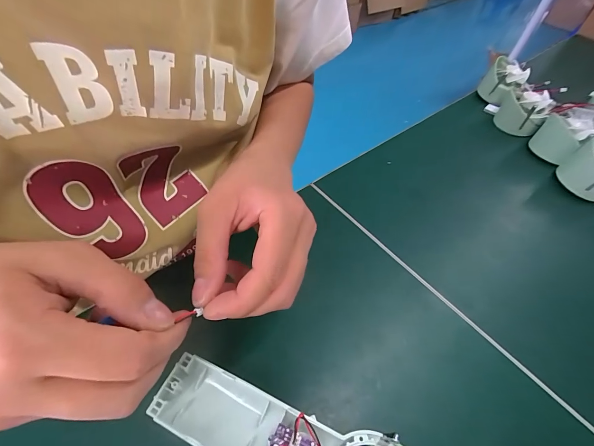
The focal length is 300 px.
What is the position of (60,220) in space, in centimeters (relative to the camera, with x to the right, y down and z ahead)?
(-15.8, -0.1, 19.8)

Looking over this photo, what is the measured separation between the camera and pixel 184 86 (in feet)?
0.624

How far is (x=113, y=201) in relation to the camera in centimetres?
22.6

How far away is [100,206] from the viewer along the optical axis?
21.8cm

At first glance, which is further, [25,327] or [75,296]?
[75,296]

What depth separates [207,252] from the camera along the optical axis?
18.3 centimetres

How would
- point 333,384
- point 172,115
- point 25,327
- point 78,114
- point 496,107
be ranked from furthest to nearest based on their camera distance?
point 496,107 → point 333,384 → point 172,115 → point 78,114 → point 25,327

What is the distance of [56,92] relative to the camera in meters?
0.159

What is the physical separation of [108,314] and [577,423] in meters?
0.332

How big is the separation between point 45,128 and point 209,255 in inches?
4.53

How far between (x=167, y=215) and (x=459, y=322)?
279 millimetres

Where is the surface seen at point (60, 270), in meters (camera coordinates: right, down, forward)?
(-0.114, 0.023, 0.142)

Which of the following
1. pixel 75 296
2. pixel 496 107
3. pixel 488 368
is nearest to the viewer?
pixel 75 296

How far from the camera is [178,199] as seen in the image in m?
0.255

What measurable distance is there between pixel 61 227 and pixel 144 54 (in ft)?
0.413

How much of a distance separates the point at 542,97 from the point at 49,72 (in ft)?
1.874

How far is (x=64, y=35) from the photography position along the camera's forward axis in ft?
0.465

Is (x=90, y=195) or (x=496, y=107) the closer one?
(x=90, y=195)

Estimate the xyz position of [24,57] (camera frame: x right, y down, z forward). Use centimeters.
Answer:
(-13.3, -8.1, 14.5)

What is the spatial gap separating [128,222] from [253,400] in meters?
0.162

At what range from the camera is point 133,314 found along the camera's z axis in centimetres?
14.6

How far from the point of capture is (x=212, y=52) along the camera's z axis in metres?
0.205

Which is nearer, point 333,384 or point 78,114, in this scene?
point 78,114
